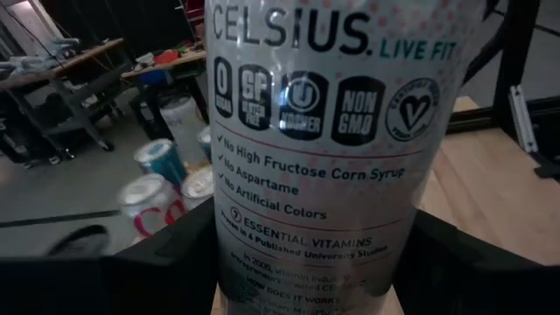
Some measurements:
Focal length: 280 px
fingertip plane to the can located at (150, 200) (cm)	18
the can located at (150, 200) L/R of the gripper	left
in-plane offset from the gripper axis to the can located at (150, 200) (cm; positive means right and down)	-15, 9
